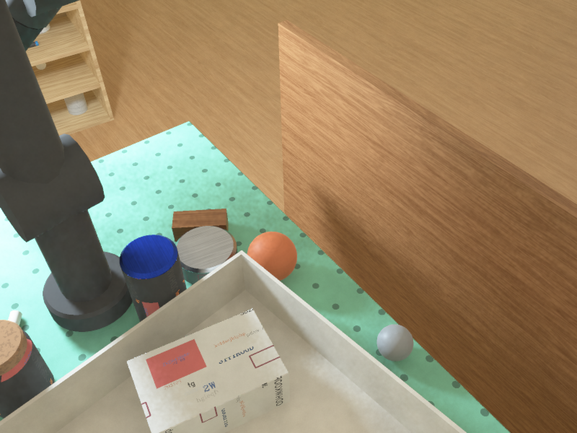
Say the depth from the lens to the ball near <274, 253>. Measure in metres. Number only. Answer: 0.731
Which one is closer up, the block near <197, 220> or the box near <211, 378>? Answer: box
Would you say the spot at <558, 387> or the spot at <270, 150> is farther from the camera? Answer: spot at <270, 150>
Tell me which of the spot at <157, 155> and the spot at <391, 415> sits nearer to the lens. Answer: spot at <391, 415>
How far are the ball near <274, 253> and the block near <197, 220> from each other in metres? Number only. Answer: 0.148
